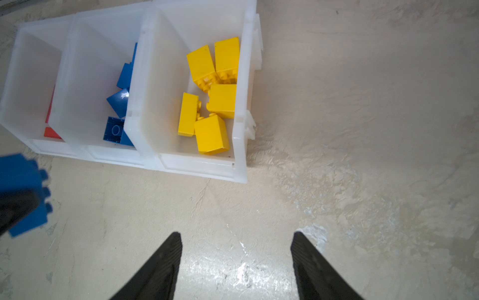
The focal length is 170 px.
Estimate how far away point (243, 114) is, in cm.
15.1
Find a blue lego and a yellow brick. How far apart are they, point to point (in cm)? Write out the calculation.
Blue lego: at (115, 135), depth ≈ 23.8 cm
Yellow brick: at (190, 104), depth ≈ 21.7 cm
Difference across the image ≈ 11.8 cm
Depth difference = 23.8 - 21.7 = 2.1 cm
Distance = sqrt(difference across the image^2 + depth difference^2) = sqrt(11.8^2 + 2.1^2) = 12.0 cm
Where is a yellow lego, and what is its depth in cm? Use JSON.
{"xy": [210, 127], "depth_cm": 20.6}
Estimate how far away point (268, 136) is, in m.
0.222
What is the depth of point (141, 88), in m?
0.183
